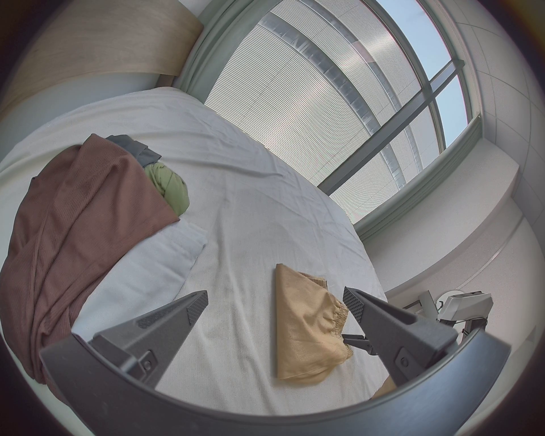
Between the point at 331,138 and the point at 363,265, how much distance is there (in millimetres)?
1065

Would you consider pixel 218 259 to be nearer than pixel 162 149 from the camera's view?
Yes

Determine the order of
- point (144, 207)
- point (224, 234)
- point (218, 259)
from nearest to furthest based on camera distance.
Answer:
point (144, 207)
point (218, 259)
point (224, 234)

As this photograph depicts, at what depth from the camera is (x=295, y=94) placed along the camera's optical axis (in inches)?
35.00

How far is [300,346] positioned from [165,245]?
29.9 centimetres

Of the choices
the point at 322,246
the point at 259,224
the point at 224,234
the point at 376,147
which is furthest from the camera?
the point at 376,147

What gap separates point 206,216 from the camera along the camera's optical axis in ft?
1.060

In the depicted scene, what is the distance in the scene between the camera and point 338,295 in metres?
0.466

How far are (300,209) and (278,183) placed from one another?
168 millimetres

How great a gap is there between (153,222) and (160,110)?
1.873ft

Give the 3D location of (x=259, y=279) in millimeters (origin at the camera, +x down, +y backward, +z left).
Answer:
(137, -317, 29)

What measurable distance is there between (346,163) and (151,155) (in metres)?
1.523

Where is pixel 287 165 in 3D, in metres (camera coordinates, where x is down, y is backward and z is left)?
(-0.403, -1.087, -0.111)

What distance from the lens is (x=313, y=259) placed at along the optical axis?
50.6 cm

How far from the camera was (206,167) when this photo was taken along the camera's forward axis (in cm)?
42.1

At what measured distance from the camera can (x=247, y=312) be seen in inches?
9.78

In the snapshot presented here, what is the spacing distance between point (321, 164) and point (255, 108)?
777 millimetres

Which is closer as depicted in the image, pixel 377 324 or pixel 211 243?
pixel 377 324

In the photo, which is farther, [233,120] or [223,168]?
[233,120]

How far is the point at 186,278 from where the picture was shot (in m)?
0.215

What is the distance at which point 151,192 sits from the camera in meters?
0.210

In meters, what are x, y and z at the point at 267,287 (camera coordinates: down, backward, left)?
(0.156, -0.317, 0.011)

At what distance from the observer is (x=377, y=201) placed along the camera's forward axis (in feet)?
5.094
